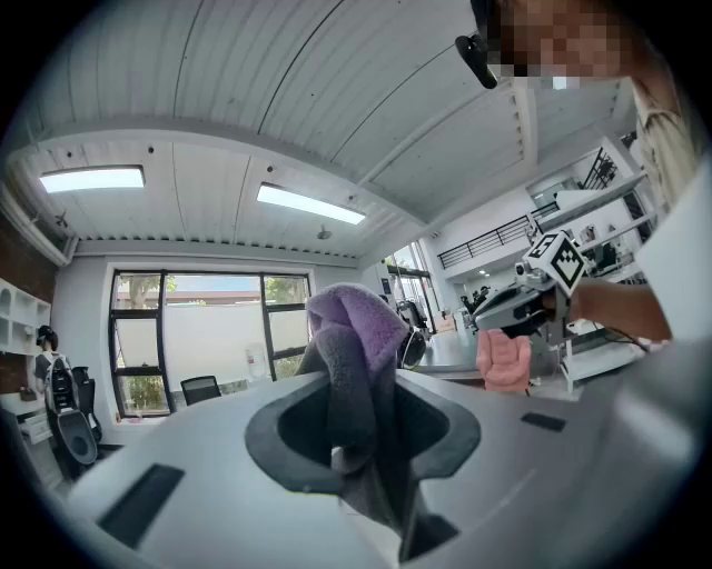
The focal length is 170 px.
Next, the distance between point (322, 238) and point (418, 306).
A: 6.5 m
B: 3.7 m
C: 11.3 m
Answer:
B
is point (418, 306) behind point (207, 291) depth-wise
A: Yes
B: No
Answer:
A
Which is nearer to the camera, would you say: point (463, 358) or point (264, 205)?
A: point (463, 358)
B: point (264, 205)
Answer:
B
